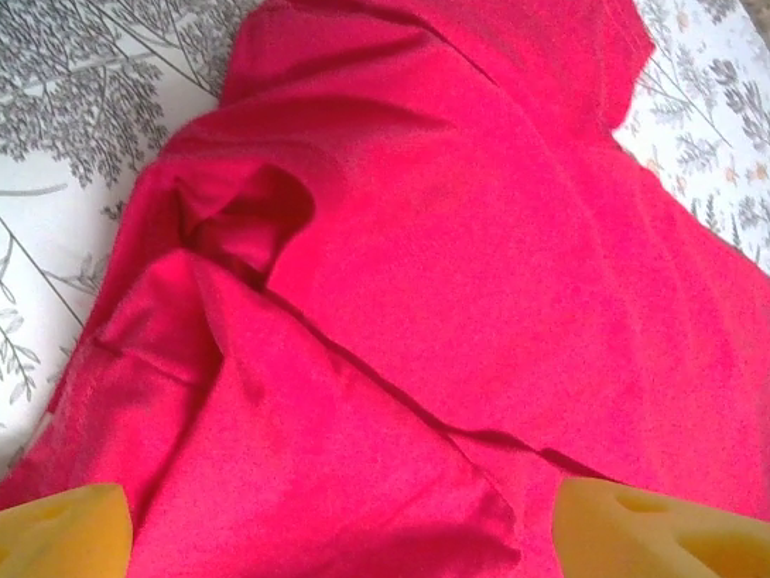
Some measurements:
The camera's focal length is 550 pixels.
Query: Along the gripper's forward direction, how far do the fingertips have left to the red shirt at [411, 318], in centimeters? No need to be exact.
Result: The axial distance from the jaws to the red shirt at [411, 318] is 14 centimeters.
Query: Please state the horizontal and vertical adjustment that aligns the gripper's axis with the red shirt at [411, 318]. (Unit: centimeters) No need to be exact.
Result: To line the gripper up with the red shirt at [411, 318] in its own frame, it should move 3 centimeters right and 4 centimeters down.
